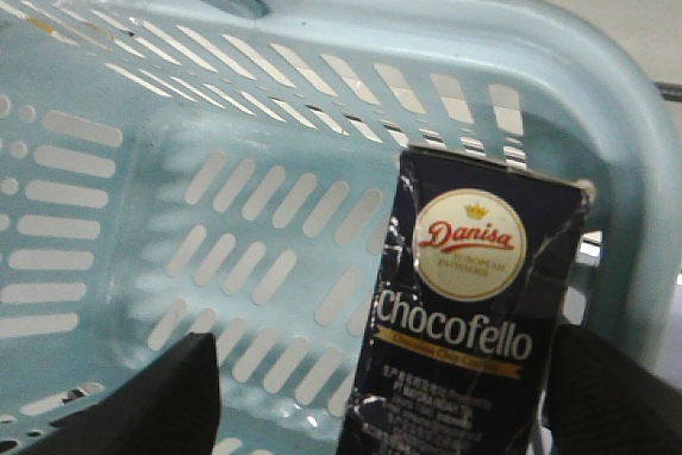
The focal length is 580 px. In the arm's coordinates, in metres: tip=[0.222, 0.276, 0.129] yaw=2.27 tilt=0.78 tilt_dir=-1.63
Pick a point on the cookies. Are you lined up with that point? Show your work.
Cookies: pixel (458, 353)
Where the gripper would land if lowered straight down: (381, 372)
Offset right in the picture ≈ 0.017 m
Offset up in the picture ≈ 0.005 m
Picture right, in the arm's axes = (cos(yaw), sin(yaw)) = (cos(2.27), sin(2.27)) = (-0.644, 0.765)
Picture up, in the arm's axes = (-sin(yaw), cos(yaw)) = (-0.765, -0.644)
Move = offset right × picture right + offset up × picture up = 0.017 × (-0.644, 0.765) + 0.005 × (-0.765, -0.644) = (-0.015, 0.010) m
Goal = tip + move = (0.222, 0.276) + (-0.015, 0.010) = (0.207, 0.286) m
Distance to move = √((-0.015)² + 0.010²) = 0.018 m
Lined up (within 0.02 m)? 0.018 < 0.02, so yes
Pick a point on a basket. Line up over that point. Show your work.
Basket: pixel (179, 198)
Where the gripper would land if lowered straight down: (381, 372)
Offset right in the picture ≈ -0.202 m
Offset up in the picture ≈ 0.071 m
Picture right, in the arm's axes = (cos(yaw), sin(yaw)) = (cos(2.27), sin(2.27)) = (-0.644, 0.765)
Picture up, in the arm's axes = (-sin(yaw), cos(yaw)) = (-0.765, -0.644)
Move = offset right × picture right + offset up × picture up = -0.202 × (-0.644, 0.765) + 0.071 × (-0.765, -0.644) = (0.076, -0.200) m
Goal = tip + move = (0.222, 0.276) + (0.076, -0.200) = (0.298, 0.076) m
Distance to move = √(0.076² + (-0.200)²) = 0.214 m
Lined up to begin with (within 0.02 m)? 0.214 ≥ 0.02, so no
